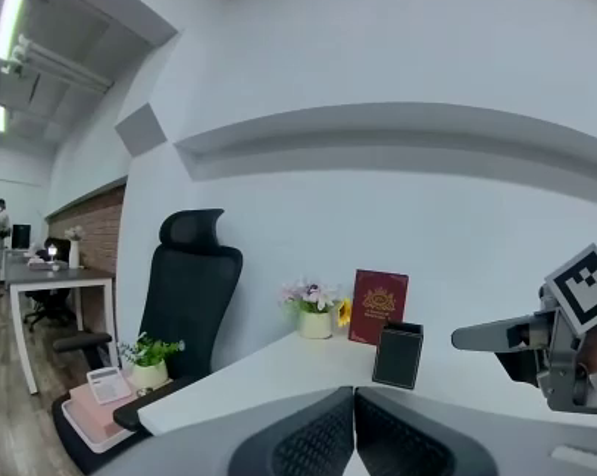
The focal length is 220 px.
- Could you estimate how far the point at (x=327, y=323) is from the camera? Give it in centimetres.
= 62.4
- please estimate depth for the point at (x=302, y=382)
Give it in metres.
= 0.371
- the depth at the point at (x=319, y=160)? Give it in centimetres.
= 84.4
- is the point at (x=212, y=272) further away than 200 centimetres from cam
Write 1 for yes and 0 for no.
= 0
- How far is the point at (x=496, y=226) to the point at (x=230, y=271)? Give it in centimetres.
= 89.3
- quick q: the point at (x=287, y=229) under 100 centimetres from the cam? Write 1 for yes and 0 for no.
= 1
